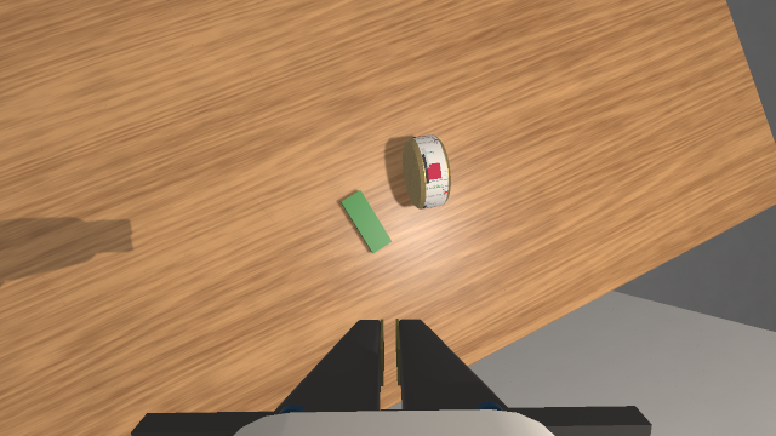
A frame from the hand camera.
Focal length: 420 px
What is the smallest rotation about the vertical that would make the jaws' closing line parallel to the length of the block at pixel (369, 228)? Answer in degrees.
59 deg.
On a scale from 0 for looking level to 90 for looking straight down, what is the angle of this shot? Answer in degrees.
80 deg.
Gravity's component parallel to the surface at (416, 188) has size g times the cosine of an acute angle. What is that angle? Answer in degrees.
1 deg.
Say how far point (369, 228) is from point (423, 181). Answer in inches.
3.9in.
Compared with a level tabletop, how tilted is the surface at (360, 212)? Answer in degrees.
0 deg.
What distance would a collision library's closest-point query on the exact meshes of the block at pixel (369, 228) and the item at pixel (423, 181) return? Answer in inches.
1.8in.
